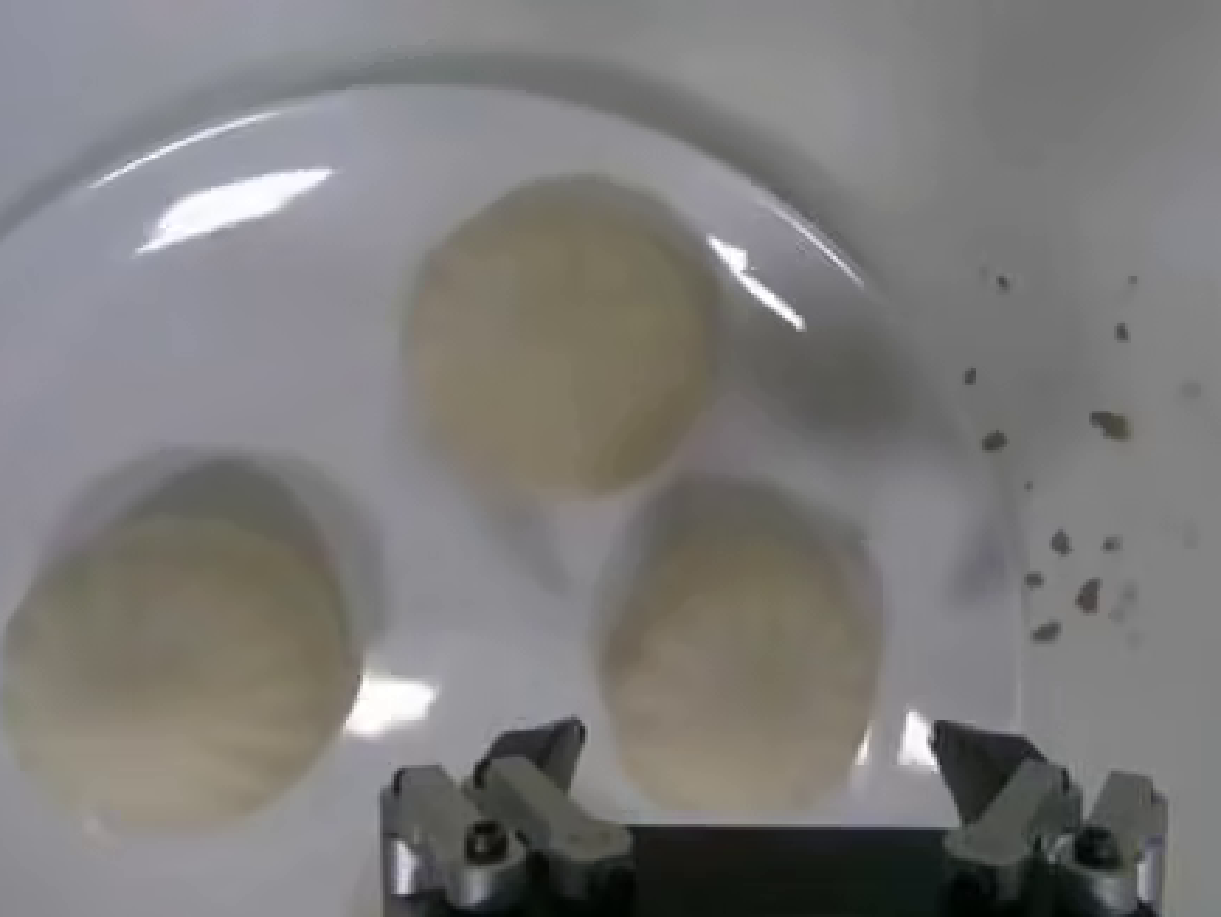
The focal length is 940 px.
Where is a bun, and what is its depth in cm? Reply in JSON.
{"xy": [741, 645], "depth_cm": 27.9}
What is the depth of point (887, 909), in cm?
14.9
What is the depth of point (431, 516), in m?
0.267
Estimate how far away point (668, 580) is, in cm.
27.6
